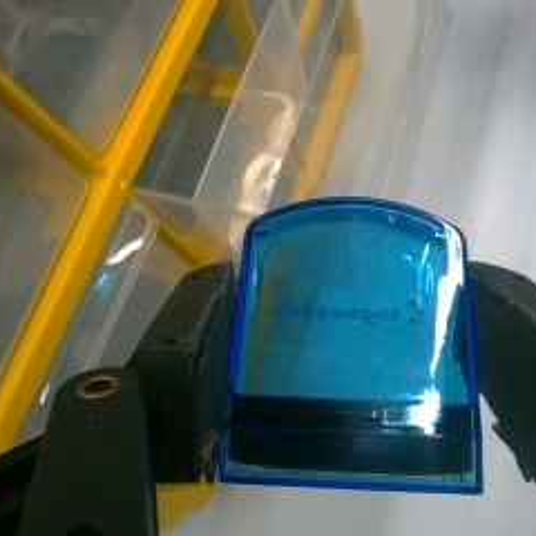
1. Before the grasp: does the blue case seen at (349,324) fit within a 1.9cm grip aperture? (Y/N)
N
